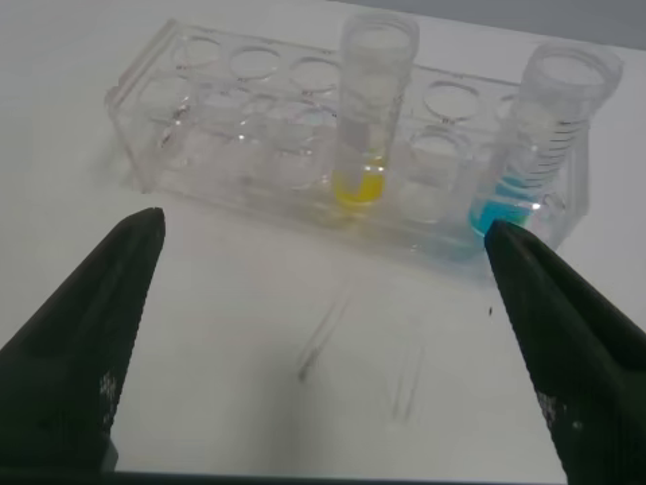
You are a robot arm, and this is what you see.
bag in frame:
no
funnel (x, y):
no funnel in view
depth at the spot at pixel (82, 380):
2.9 inches
